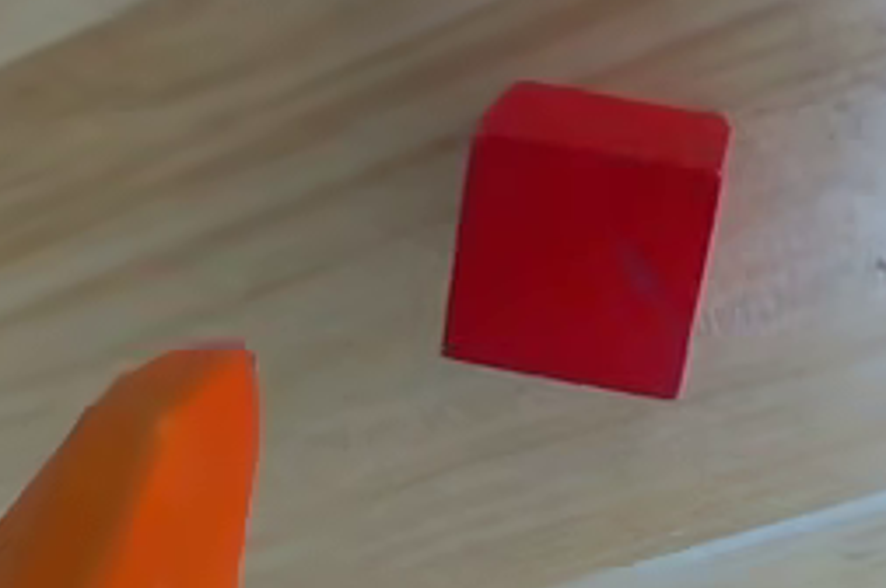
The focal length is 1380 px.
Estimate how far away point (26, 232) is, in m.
0.276
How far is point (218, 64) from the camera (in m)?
0.259
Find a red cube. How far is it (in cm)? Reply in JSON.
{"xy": [593, 190], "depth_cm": 21.3}
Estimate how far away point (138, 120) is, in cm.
26.5
